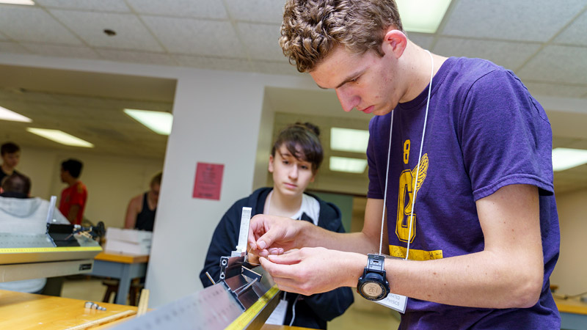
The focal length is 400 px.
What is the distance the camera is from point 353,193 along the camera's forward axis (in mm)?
9492

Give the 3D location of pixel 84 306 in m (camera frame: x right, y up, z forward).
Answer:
(-0.76, -0.52, 1.45)

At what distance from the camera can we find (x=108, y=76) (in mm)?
3943

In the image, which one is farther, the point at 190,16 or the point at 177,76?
the point at 177,76

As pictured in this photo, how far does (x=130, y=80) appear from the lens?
3969 millimetres

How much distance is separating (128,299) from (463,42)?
4.63 meters

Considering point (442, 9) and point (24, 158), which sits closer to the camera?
point (442, 9)

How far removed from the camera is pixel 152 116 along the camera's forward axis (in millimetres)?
5930

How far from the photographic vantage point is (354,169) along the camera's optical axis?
864 centimetres

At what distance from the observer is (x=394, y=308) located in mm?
1013

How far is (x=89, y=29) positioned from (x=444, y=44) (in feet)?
9.16

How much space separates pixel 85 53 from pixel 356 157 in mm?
4927

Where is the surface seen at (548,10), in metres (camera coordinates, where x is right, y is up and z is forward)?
(1.54, 0.93, 2.41)

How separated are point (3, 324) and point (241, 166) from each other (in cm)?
257

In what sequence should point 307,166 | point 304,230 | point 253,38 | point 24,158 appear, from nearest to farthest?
point 304,230
point 307,166
point 253,38
point 24,158

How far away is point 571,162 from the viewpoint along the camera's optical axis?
249 inches

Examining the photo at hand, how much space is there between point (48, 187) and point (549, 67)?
430 inches

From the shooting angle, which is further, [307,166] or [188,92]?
[188,92]

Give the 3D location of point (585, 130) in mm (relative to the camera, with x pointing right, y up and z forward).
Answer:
(2980, 349, 4078)

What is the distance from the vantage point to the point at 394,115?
1.20m

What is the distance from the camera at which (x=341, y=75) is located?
94cm

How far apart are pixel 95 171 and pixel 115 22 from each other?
8.27m

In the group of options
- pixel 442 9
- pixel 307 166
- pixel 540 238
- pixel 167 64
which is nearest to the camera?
pixel 540 238
